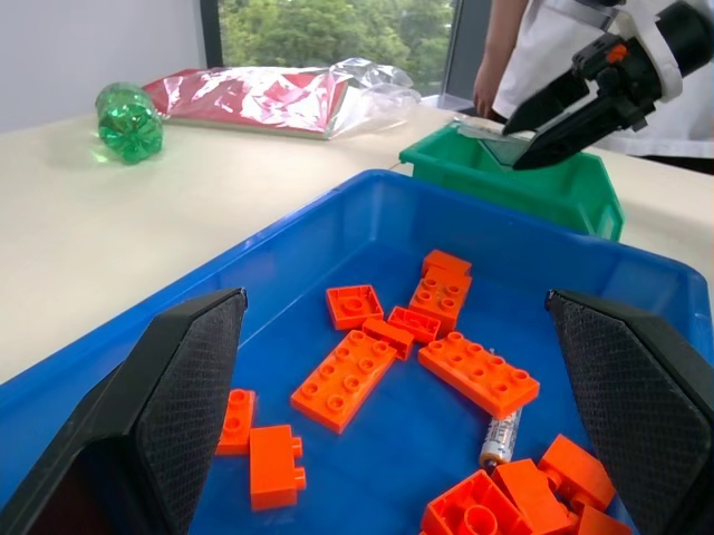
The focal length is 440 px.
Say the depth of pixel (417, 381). 0.239 m.
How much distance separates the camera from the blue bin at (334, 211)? 0.295 m.
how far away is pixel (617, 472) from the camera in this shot 0.074 m.
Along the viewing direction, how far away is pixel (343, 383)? 0.222 m.
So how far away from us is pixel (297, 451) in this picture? 0.192 m.
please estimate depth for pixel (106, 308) 0.272 m.
